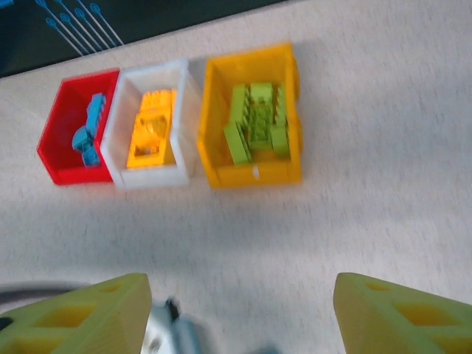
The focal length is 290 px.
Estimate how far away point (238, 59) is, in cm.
39.5
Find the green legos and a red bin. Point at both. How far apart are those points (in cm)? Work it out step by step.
Green legos: at (257, 125), depth ≈ 40.7 cm
Red bin: at (51, 158), depth ≈ 45.7 cm
Offset in the image plane ≈ 32.7 cm
Depth offset = 45.7 − 40.7 = 5.0 cm
Total distance = √(offset in the image plane² + depth offset²) = √(32.7² + 5.0²) = 33.1 cm
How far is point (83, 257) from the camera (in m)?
0.436
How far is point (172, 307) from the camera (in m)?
0.167
